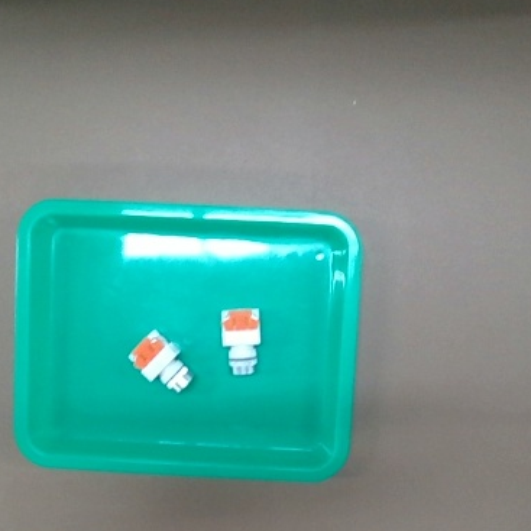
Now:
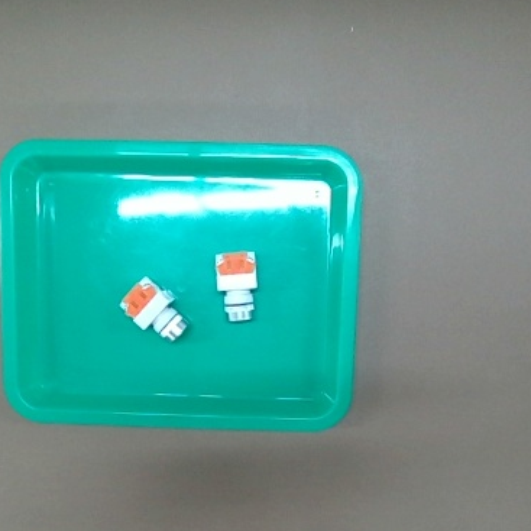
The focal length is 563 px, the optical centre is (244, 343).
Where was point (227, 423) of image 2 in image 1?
[229, 473]
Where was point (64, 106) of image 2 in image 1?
[81, 167]
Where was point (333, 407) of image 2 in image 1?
[331, 459]
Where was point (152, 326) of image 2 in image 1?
[159, 378]
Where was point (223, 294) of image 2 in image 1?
[228, 349]
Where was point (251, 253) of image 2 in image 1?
[255, 311]
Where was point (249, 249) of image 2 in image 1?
[253, 306]
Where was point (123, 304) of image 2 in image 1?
[132, 356]
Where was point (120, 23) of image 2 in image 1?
[137, 92]
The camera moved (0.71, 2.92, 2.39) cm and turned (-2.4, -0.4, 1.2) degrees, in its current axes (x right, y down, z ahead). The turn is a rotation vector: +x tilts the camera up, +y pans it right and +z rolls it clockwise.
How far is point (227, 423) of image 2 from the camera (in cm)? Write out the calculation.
In image 1: (229, 473)
Lens distortion: small
Without the rotation = (229, 473) rotated by (2.4, 0.4, -1.2) degrees = (236, 449)
Parallax in y = 449 − 423 = 26 px
Pixels from centre = 449 − 343 = 106 px
Depth = (focal length × move down − pixels from centre × move ahead) / parallax = (563 × 2.92 − 106 × 2.39) / 26 = (1643.96 − 253.34) / 26 = 1390.62 / 26 = 53.5 cm
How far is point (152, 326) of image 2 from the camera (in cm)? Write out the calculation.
In image 1: (159, 378)
Lens distortion: small
Without the rotation = (159, 378) rotated by (2.4, 0.4, -1.2) degrees = (164, 356)
Parallax in y = 356 − 326 = 30 px
Pixels from centre = 356 − 343 = 13 px
Depth = (focal length × move down − pixels from centre × move ahead) / parallax = (563 × 2.92 − 13 × 2.39) / 30 = (1643.96 − 31.07) / 30 = 1612.89 / 30 = 53.8 cm
